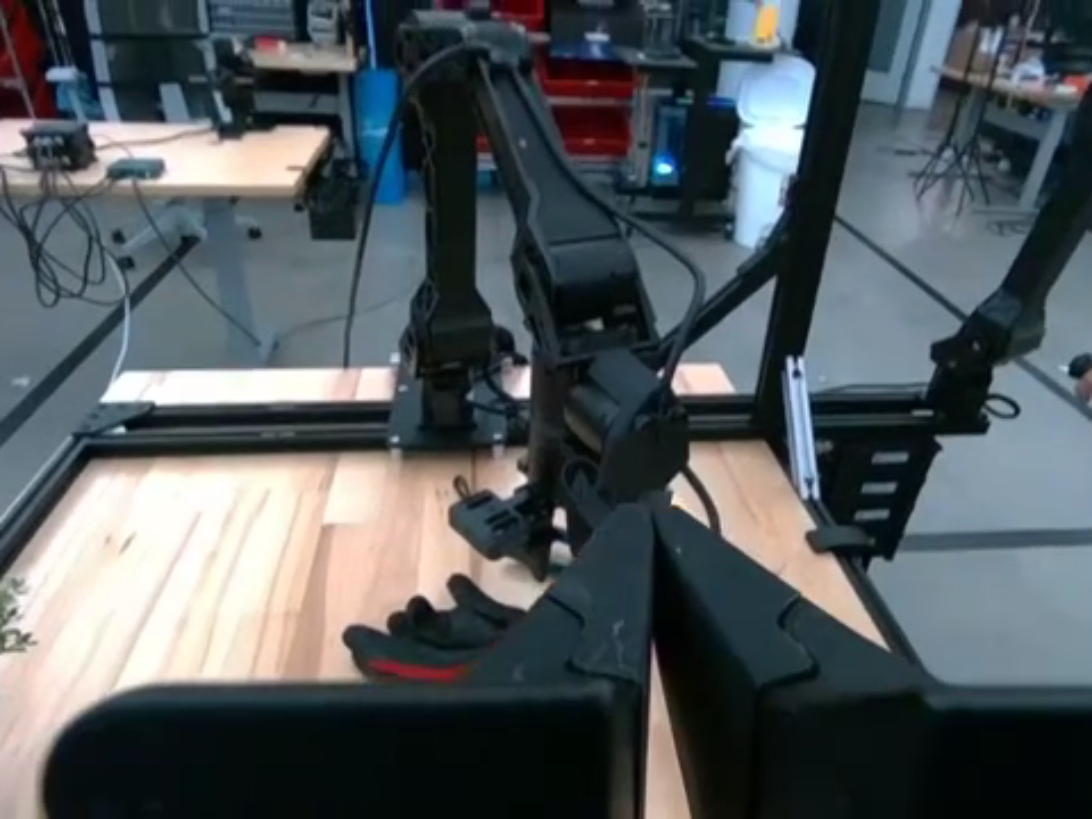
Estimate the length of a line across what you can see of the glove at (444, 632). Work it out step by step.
True span ≈ 10.6 cm
Opposite edges: (364, 672), (501, 604)
Apparent span = √((501 - 364)² + (672 - 604)²) = 153 px
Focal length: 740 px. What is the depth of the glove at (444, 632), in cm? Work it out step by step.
Distance = focal length × true span / apparent span = 740 × 10.6 / 153 = 51.3 cm
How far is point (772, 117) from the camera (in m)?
3.939
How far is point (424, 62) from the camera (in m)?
0.534
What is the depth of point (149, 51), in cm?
312.6
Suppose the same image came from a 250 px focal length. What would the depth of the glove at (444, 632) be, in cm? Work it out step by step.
Distance = focal length × true span / apparent span = 250 × 10.6 / 153 = 17.3 cm
